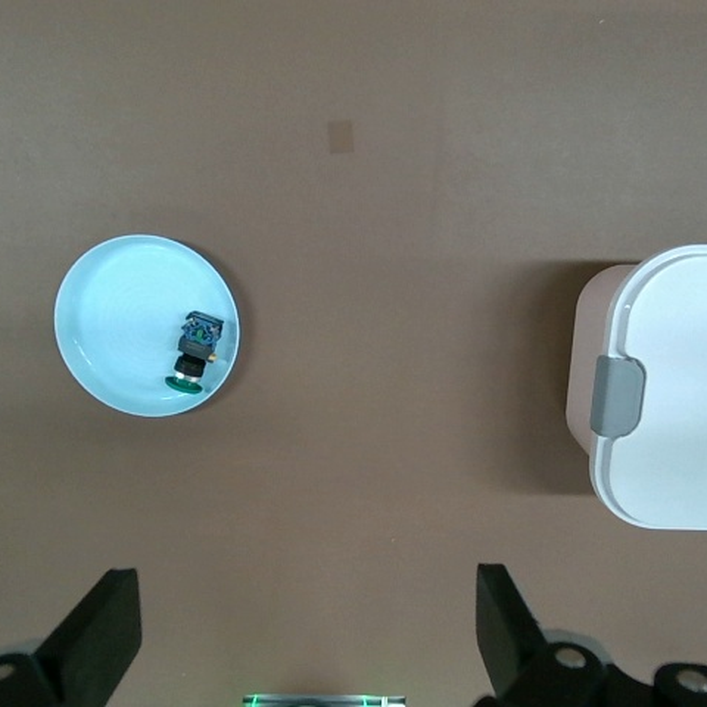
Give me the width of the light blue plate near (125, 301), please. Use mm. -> ~185 mm.
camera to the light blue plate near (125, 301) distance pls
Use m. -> ~0.579 m.
